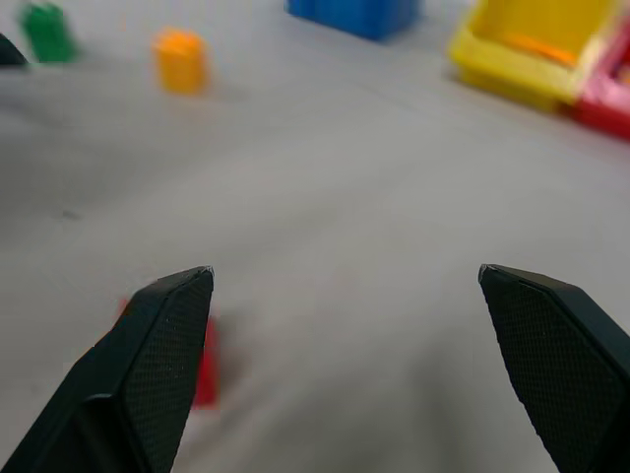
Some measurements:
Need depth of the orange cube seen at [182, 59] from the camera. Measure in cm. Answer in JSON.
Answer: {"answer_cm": 30.9}
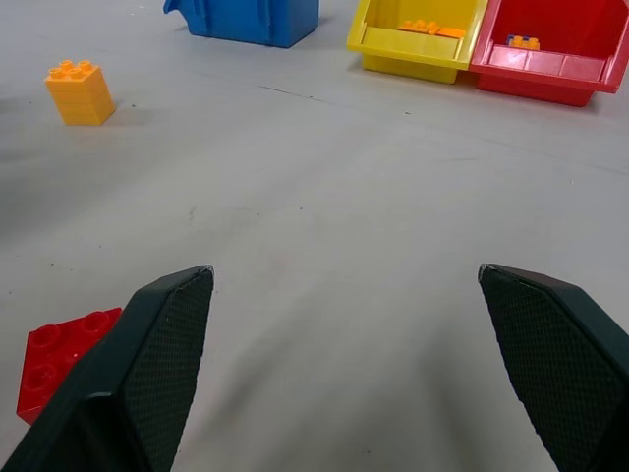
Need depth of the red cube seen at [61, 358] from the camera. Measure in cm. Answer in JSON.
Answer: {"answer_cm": 12.8}
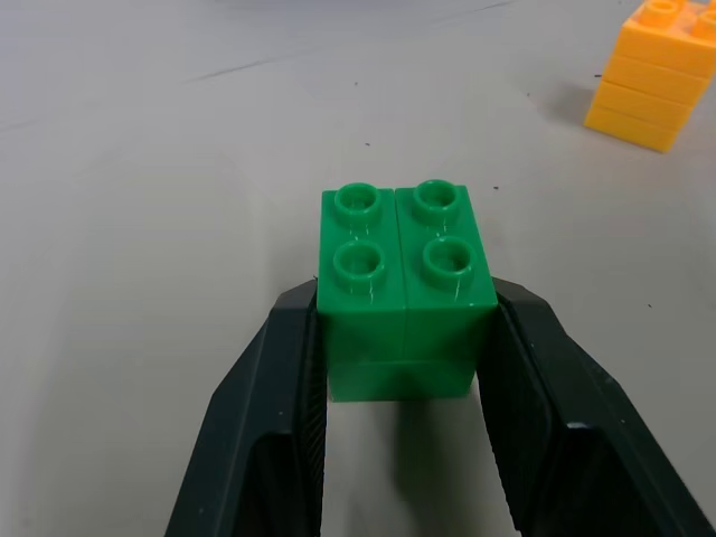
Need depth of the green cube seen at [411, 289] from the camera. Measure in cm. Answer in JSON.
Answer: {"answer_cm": 7.9}
